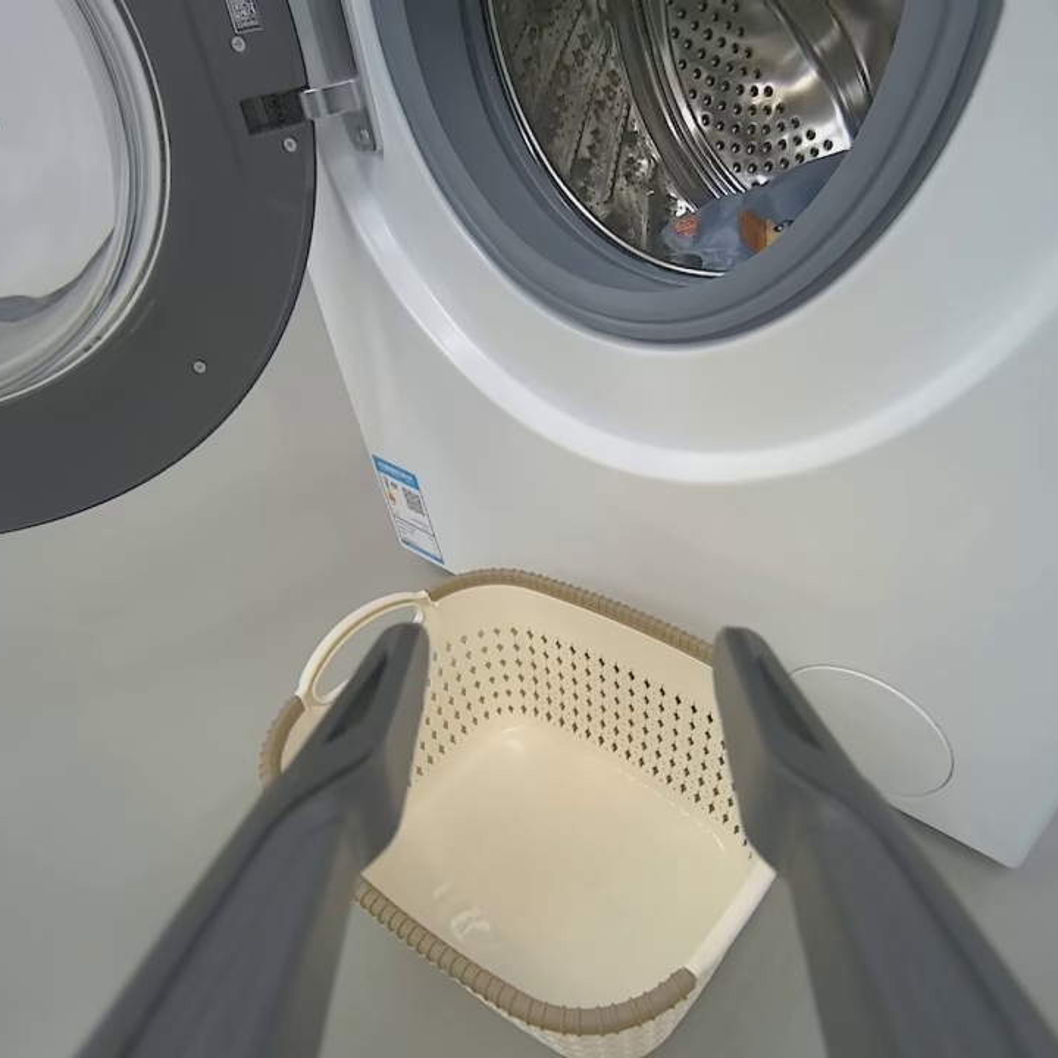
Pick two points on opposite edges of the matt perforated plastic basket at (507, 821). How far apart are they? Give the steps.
True span ~ 21.6 cm
Edges: (418, 952), (647, 616)
Span in the image = sqrt((647 - 418)**2 + (952 - 616)**2) = 407 px
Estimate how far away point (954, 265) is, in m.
0.271
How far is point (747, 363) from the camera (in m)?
0.360
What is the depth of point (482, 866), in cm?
46.1
